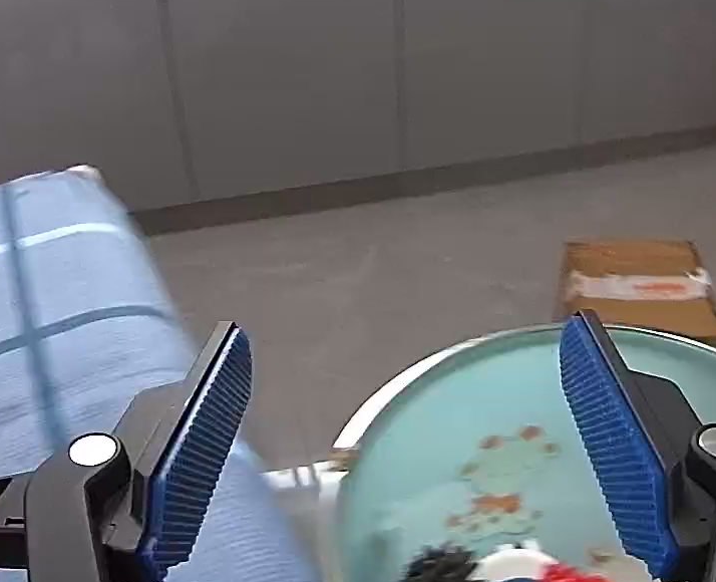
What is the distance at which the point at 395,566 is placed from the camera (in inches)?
11.67

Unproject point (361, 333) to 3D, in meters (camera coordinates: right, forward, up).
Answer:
(0.005, 1.024, -0.071)

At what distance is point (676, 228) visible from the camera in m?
1.172

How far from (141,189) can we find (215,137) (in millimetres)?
184

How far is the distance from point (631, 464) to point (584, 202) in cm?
128.6

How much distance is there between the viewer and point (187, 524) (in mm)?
83

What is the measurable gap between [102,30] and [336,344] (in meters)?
0.675

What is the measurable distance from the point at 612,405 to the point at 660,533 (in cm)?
2.6

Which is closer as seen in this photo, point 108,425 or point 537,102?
point 108,425

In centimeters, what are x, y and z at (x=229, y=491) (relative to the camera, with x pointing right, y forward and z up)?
(-5.1, 23.3, -8.0)

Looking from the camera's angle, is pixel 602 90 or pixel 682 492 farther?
pixel 602 90

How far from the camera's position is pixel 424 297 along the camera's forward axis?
1.084m

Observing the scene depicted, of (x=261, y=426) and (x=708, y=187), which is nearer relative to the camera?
(x=261, y=426)

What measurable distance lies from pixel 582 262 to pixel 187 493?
831mm

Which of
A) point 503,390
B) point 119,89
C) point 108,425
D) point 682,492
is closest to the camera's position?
point 682,492

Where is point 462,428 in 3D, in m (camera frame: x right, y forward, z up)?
(0.051, 0.303, -0.070)

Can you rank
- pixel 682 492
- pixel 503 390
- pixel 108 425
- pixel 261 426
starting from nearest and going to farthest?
pixel 682 492 → pixel 108 425 → pixel 503 390 → pixel 261 426

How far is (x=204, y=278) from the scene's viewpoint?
1.156m

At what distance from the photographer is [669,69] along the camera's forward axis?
1.224 metres

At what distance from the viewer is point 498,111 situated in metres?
1.212

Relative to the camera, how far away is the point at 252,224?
1.282 m

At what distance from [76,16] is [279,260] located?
23.25 inches

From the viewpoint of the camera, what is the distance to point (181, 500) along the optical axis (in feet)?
0.270
